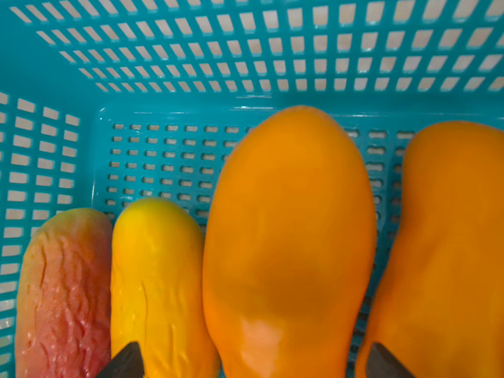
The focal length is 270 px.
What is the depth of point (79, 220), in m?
0.16
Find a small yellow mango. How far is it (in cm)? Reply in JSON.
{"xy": [156, 290], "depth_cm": 12.7}
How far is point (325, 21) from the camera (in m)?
0.12
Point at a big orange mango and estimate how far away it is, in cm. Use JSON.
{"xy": [291, 247], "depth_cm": 10.3}
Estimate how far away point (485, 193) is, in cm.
10.3
